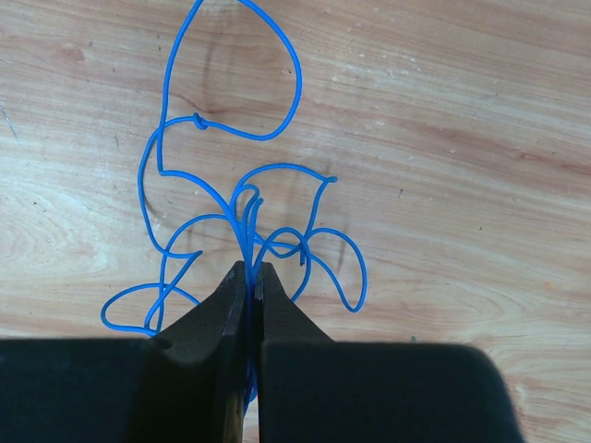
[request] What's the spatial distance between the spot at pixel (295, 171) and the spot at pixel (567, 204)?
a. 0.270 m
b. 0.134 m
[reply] b
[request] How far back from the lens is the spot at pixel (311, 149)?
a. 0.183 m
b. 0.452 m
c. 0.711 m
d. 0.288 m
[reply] a
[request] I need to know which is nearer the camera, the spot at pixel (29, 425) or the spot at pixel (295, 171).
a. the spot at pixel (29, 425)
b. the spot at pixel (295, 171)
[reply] a
